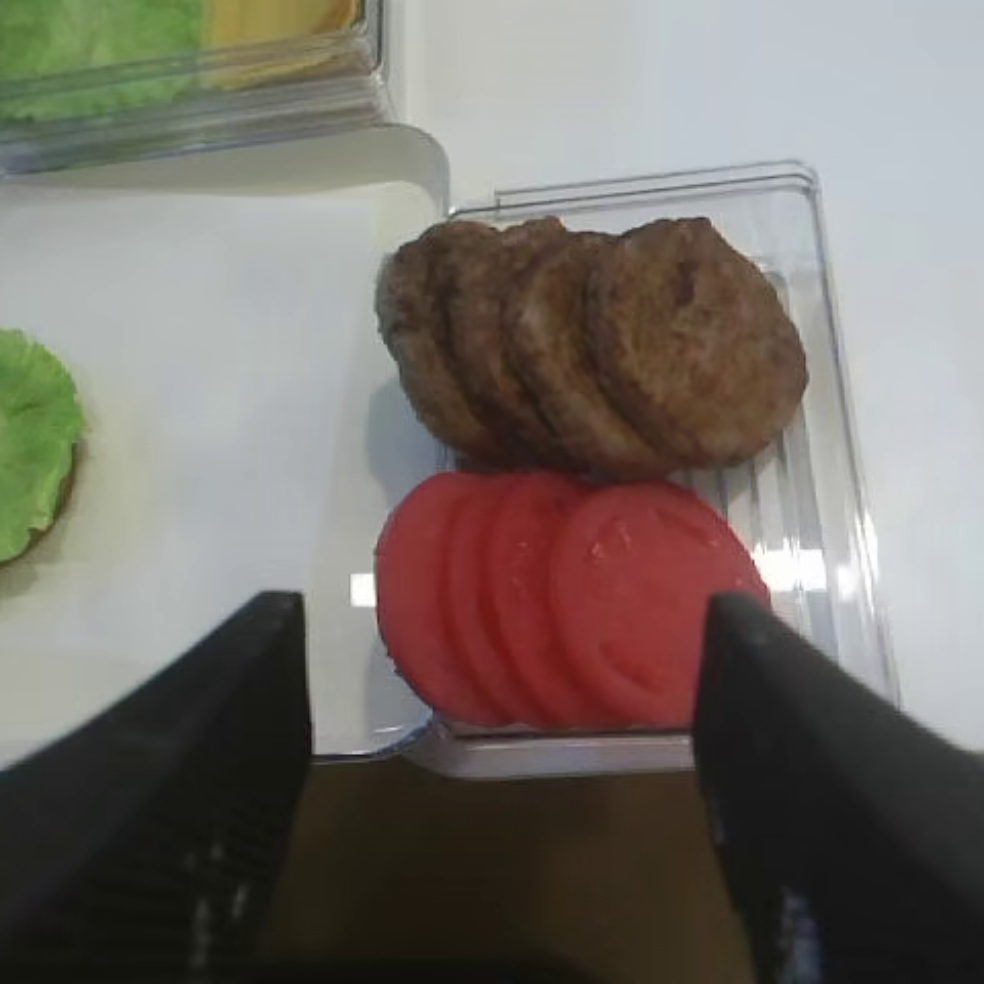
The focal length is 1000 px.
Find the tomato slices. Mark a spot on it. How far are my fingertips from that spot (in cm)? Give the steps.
Where the fingertips would meet: at (502, 666), depth: about 12.2 cm
Tomato slices: at (562, 597), depth: about 30.3 cm
Ahead = object depth - fingertip depth = 30.3 - 12.2 = 18.1 cm
Right of the fingertips: about 1.8 cm
Down from the fingertips: about 1.6 cm
Straight-line distance = sqrt(ahead^2 + right^2 + down^2) = sqrt(18.1^2 + 1.8^2 + 1.6^2) = 18.3 cm
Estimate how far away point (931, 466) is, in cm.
35.4
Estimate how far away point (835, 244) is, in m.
0.393
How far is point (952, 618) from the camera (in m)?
0.334
